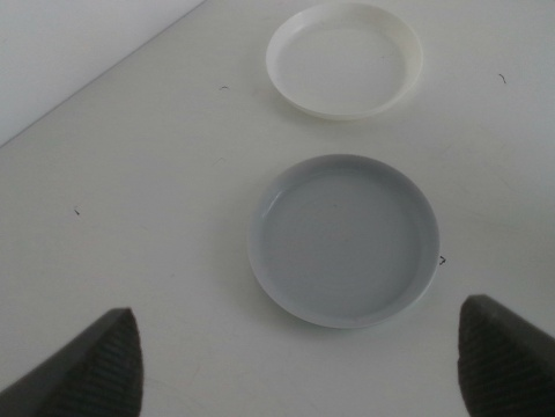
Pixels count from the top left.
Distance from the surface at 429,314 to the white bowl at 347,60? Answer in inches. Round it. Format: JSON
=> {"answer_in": 14}
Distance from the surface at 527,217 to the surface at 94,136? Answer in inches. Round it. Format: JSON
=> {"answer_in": 20}
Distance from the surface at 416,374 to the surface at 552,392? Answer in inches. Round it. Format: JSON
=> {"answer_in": 16}
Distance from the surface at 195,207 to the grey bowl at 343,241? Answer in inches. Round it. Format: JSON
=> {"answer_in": 7}
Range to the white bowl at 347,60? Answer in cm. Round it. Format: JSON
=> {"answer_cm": 68}
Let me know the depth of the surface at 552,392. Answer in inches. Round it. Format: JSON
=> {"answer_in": 3}
